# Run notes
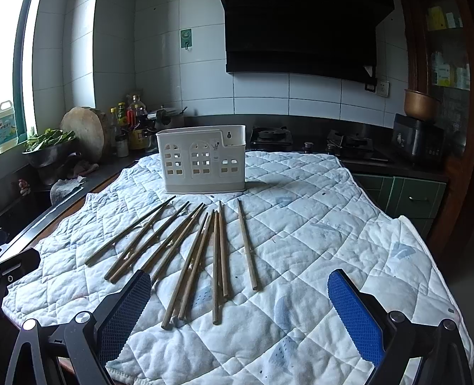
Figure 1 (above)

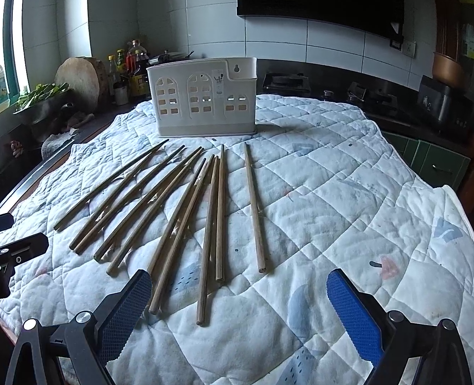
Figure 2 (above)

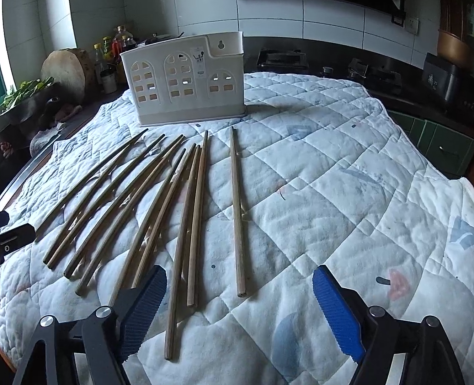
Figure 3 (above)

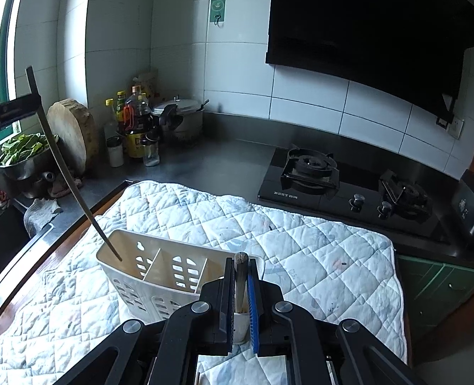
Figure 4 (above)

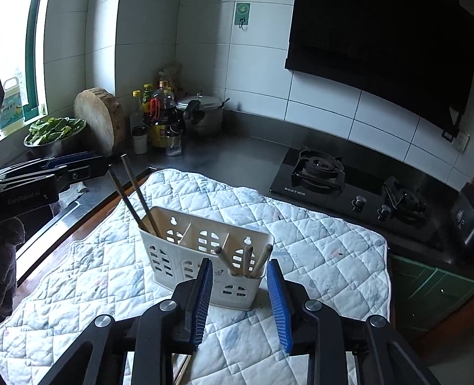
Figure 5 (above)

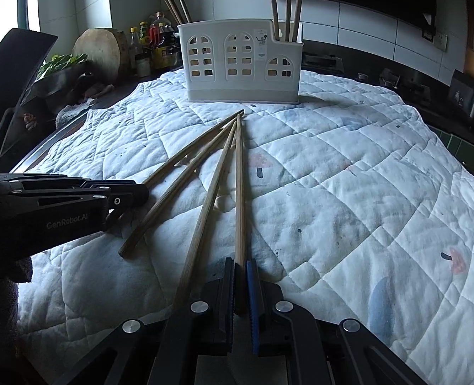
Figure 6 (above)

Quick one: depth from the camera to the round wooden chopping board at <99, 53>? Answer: 60.8 cm
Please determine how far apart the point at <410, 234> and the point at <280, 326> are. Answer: 14.1 cm
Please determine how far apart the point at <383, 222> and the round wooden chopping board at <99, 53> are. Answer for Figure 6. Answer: 98.9 cm
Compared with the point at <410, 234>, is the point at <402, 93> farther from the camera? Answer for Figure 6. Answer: yep
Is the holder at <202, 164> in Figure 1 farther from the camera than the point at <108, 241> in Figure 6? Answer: yep
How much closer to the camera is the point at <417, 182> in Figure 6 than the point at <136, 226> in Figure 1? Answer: 19.1 cm
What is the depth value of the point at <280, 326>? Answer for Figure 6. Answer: 6.5 cm
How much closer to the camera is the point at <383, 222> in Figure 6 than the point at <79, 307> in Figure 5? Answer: 14.2 cm
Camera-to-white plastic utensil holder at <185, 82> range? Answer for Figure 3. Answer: 29.8 cm
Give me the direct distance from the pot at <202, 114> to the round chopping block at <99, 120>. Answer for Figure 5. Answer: 43.1 cm
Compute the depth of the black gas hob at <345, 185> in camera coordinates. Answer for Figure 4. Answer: 74.6 cm
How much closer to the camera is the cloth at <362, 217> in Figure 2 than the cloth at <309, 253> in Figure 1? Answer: 8.0 cm
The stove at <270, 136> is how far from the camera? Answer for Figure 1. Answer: 101.8 cm
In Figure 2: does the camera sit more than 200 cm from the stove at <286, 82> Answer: nope
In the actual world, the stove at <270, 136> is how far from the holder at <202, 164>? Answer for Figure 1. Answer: 63.6 cm
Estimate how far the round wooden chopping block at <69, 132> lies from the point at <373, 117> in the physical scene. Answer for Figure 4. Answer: 120.0 cm
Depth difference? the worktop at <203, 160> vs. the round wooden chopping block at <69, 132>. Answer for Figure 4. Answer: 25.0 cm
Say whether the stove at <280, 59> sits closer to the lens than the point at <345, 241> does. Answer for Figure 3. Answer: nope
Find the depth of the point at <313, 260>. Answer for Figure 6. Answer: 12.5 cm
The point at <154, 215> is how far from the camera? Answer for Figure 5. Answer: 33.0 cm
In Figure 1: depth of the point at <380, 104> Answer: 110.0 cm
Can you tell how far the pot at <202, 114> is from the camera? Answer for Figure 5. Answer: 89.7 cm
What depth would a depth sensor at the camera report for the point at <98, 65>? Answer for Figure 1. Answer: 83.0 cm
